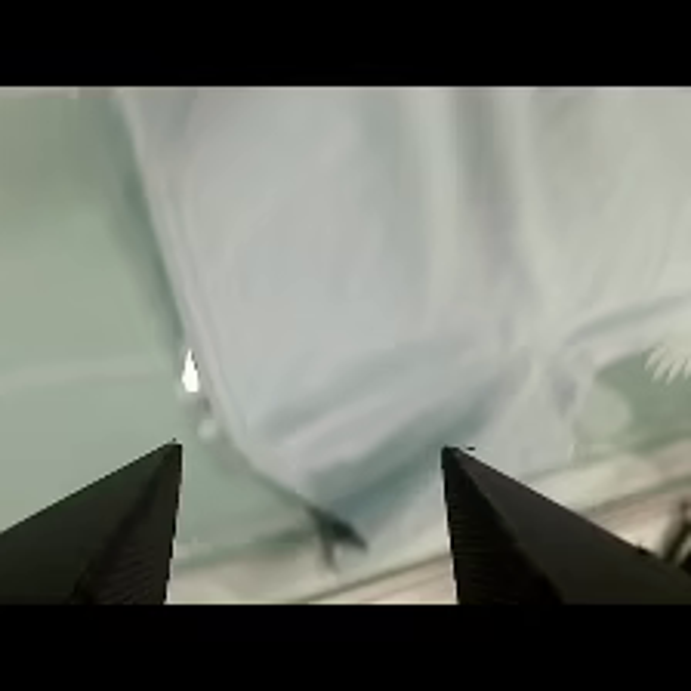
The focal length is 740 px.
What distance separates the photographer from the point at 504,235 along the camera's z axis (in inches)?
14.40

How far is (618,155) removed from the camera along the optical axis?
1.257 feet

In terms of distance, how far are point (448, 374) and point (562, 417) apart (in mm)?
127

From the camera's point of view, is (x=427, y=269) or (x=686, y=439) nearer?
(x=427, y=269)

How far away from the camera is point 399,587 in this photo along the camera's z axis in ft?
1.56

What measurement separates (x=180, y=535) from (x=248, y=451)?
5.1cm

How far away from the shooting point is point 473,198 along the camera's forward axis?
0.34 m

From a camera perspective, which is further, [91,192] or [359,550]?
[359,550]

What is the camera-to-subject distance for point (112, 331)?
0.28m

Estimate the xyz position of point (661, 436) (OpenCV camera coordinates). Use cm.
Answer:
(26.1, 6.1, 57.0)

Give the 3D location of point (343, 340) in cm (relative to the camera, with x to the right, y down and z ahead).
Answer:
(1.0, -0.8, 34.0)

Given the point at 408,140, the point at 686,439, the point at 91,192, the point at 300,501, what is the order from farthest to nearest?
the point at 686,439
the point at 300,501
the point at 408,140
the point at 91,192

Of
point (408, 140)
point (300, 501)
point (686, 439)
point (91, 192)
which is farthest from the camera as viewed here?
point (686, 439)

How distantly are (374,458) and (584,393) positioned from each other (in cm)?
16.8

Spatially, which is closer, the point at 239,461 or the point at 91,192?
the point at 91,192

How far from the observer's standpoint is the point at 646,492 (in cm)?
60.6

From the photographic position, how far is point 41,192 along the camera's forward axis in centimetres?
23.9

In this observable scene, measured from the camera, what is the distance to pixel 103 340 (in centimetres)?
27.4

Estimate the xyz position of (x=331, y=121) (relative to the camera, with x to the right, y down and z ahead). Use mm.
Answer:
(4, -91, 285)

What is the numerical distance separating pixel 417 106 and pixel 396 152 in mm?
20

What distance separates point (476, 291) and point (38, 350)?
212 millimetres

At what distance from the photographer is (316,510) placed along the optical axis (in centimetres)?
39.0

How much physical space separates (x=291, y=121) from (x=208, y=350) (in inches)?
3.75
